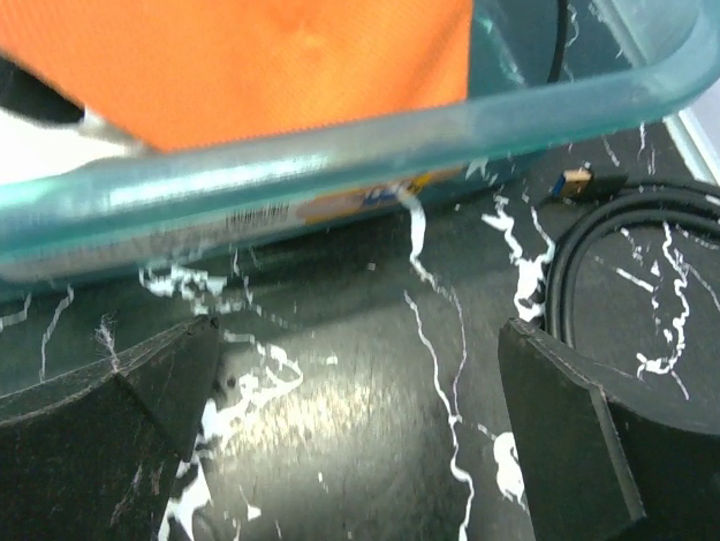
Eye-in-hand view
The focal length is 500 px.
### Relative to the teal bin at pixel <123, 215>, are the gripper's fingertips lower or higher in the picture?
In the picture, the gripper's fingertips appear lower than the teal bin at pixel <123, 215>.

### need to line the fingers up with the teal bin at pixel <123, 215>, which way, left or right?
I'm going with left.

